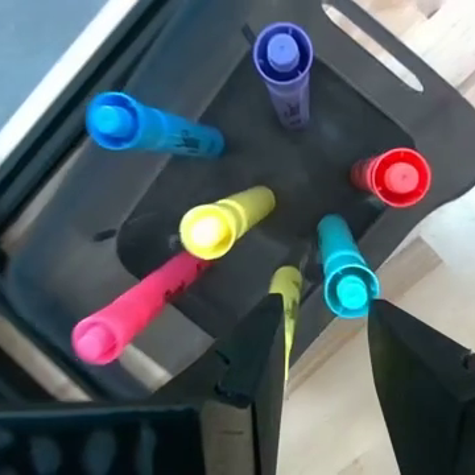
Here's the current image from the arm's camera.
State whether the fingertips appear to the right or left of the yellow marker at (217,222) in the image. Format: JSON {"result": "right"}
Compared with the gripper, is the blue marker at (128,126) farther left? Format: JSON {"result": true}
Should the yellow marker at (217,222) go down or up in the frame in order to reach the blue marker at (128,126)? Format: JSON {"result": "up"}
